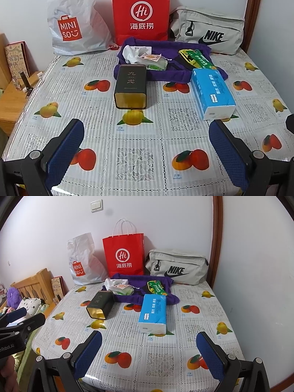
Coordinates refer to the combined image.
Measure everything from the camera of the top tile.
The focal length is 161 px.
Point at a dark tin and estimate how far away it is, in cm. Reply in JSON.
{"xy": [130, 87], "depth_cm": 39.9}
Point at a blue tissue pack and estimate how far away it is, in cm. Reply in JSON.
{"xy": [213, 93], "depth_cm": 39.0}
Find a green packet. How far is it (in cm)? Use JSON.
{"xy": [198, 58], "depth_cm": 54.9}
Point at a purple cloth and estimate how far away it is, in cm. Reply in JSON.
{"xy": [170, 62], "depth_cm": 59.3}
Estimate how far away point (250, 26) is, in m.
0.75
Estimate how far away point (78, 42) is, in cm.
56.8
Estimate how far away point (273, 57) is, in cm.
62.4
